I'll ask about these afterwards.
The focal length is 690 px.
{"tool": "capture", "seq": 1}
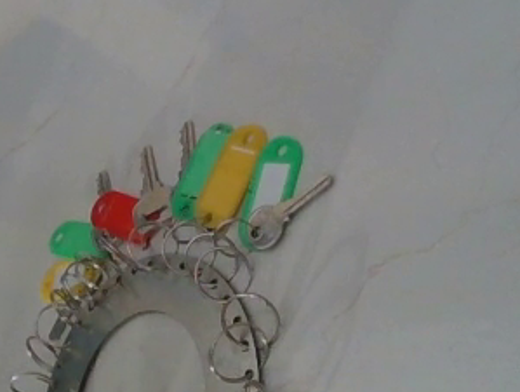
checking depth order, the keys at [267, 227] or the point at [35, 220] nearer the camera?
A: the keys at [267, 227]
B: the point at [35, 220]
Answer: A: the keys at [267, 227]
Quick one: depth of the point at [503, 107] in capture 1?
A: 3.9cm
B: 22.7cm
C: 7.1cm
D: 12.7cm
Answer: B: 22.7cm
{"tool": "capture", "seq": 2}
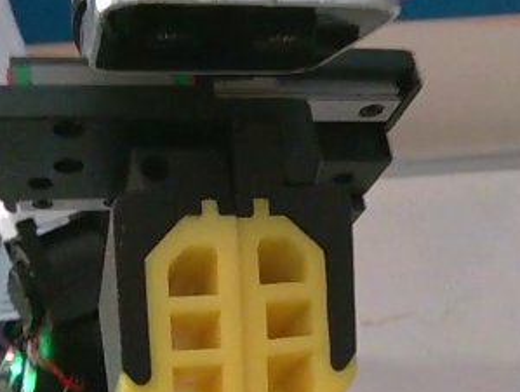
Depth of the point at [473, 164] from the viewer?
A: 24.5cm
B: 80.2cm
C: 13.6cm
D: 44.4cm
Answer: B: 80.2cm
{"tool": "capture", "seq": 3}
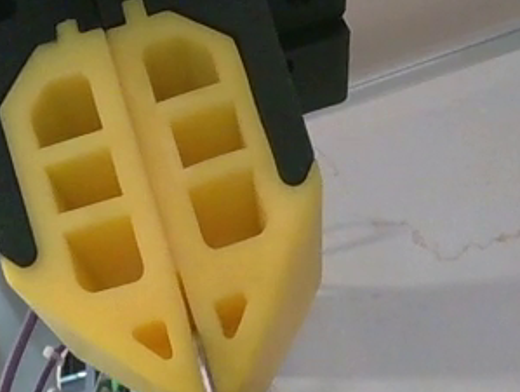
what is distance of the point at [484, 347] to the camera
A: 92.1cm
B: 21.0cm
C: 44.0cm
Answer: C: 44.0cm
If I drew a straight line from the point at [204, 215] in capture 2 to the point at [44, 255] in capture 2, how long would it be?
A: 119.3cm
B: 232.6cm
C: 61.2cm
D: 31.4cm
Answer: D: 31.4cm
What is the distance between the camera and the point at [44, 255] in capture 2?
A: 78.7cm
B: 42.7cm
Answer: B: 42.7cm
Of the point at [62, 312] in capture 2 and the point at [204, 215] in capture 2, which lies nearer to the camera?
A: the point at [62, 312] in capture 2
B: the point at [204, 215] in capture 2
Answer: B: the point at [204, 215] in capture 2
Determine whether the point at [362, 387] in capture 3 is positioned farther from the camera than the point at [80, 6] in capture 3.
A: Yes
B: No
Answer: A: Yes
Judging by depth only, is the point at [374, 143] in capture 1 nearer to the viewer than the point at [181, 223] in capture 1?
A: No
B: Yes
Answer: B: Yes
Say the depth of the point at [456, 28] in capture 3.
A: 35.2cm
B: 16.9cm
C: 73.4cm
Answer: C: 73.4cm
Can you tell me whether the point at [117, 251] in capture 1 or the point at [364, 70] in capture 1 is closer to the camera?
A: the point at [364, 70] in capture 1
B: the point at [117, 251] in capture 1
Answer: A: the point at [364, 70] in capture 1
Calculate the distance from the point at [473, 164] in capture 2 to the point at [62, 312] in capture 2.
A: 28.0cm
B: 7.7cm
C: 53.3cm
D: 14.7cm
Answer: C: 53.3cm
